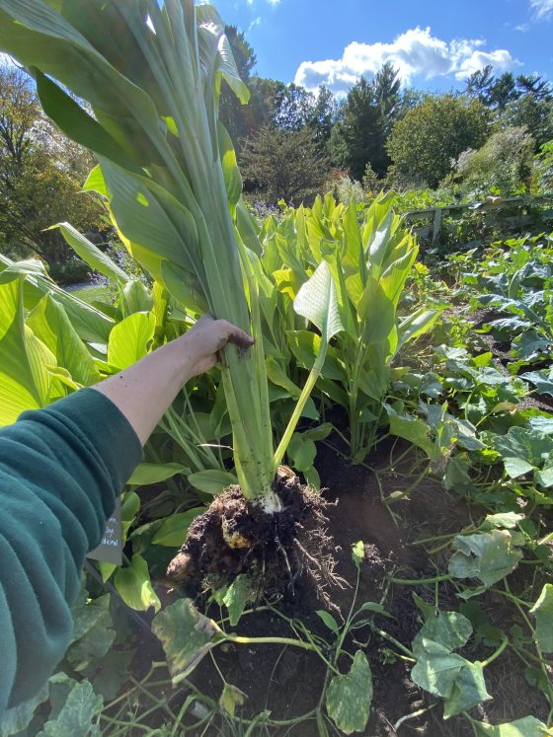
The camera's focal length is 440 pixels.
[request] please estimate depth for the green leaf at <62, 340>
(in cm)
[reply] 97.9 centimeters
[request] Give me the width of the plant stem at <270, 641>, please. (in cm)
[reply] 1.2 centimeters
[request] Report the depth value at the plant stem at <270, 641>. (in cm)
[reply] 88.0 centimeters
